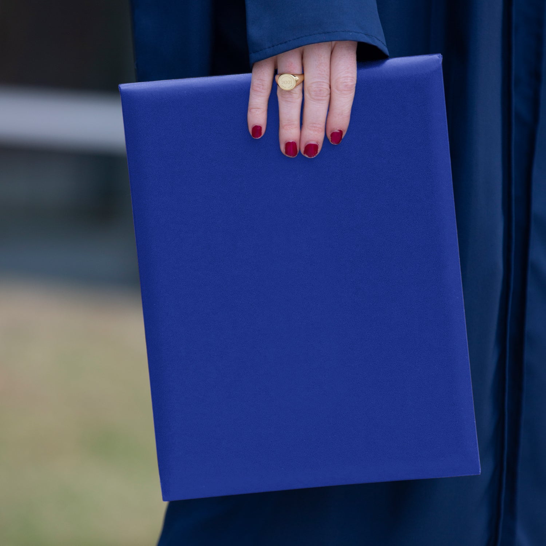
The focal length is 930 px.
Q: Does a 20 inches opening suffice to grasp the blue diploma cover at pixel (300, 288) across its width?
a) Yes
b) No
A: a) Yes
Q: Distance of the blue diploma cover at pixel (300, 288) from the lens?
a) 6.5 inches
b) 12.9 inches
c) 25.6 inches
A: c) 25.6 inches
